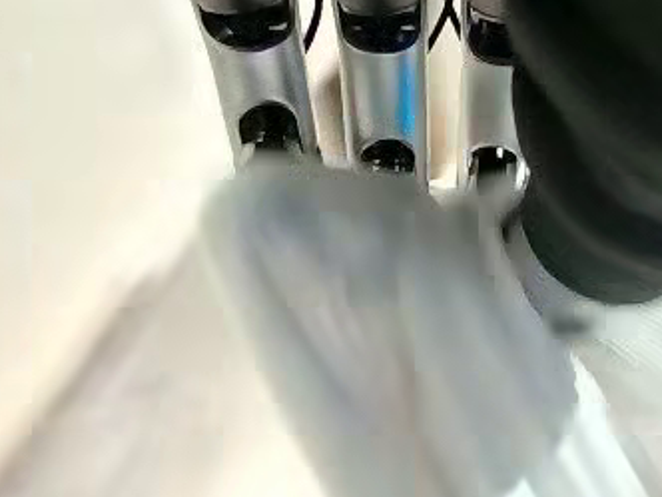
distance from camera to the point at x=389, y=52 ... 10.5 cm
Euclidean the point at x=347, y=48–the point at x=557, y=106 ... 5.8 cm
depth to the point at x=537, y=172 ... 6.7 cm
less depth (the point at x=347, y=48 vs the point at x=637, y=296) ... the point at x=637, y=296
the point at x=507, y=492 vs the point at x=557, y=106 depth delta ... 2.1 cm
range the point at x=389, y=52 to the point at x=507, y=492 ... 7.1 cm
